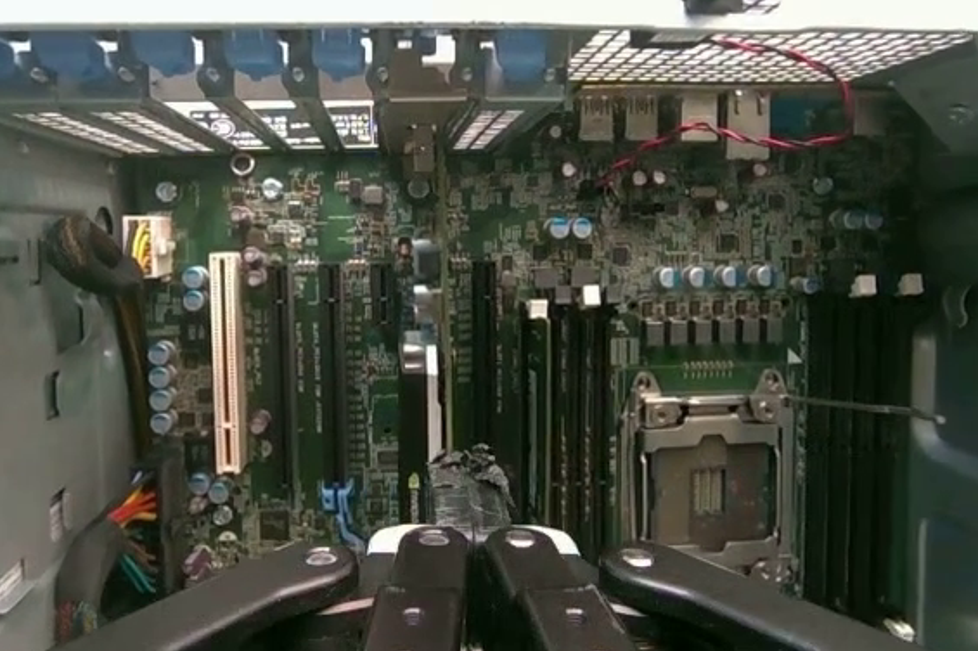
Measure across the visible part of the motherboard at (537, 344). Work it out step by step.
Real size ≈ 27.2 cm
Edge pixels: (151, 343), (807, 345)
Size in pixels = √((807 - 151)² + (345 - 343)²) = 656 px
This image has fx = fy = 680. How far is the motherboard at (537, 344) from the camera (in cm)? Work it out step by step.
Distance from the camera = focal length × real size / size in pixels = 680 × 27.2 / 656 = 28.2 cm
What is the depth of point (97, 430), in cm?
24.4
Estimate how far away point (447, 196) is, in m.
0.277
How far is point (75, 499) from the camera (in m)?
0.226
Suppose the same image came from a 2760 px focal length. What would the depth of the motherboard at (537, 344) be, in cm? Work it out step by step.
Distance from the camera = focal length × real size / size in pixels = 2760 × 27.2 / 656 = 114.4 cm
